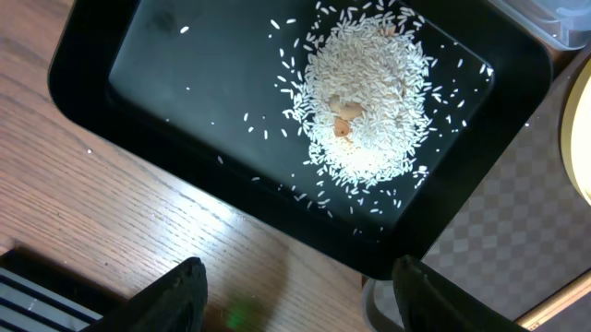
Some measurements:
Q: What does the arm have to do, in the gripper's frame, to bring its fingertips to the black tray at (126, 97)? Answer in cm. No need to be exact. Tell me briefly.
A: Roughly 12 centimetres left, 2 centimetres up and 15 centimetres forward.
